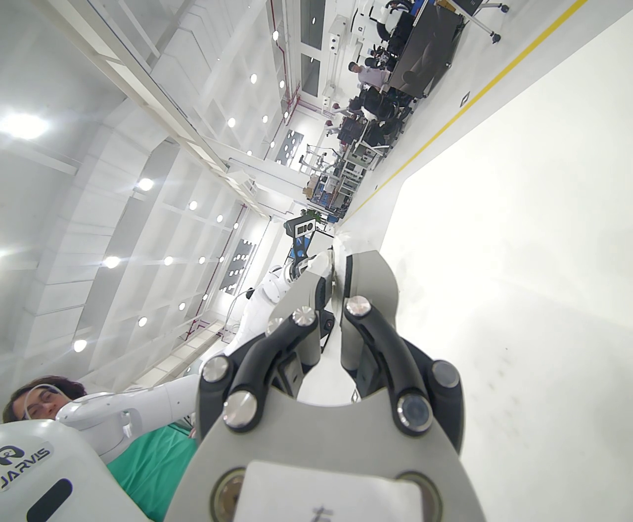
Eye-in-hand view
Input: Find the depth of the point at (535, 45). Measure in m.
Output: Approximately 1.38 metres.
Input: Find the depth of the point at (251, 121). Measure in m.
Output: Approximately 5.76 metres.
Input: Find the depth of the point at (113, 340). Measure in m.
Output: Approximately 4.15 metres.
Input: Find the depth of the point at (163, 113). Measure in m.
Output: Approximately 2.98 metres.
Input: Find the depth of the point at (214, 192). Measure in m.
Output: Approximately 5.69 metres.
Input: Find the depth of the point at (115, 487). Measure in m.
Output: Approximately 0.31 metres.
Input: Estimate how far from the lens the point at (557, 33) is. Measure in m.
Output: Approximately 1.19 metres.
